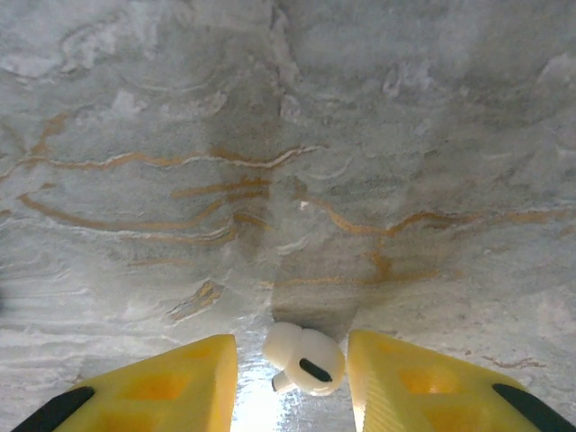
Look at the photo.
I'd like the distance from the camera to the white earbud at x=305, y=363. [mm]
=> 91 mm or so.
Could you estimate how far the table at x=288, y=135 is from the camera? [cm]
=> Looks like 6.6 cm.
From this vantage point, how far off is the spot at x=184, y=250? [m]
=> The spot at x=184, y=250 sits about 0.088 m away.
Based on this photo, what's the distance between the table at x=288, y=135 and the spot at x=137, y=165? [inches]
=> They're about 1.3 in apart.
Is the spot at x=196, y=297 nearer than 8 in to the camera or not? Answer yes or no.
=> Yes.
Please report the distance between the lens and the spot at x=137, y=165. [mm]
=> The depth is 74 mm.
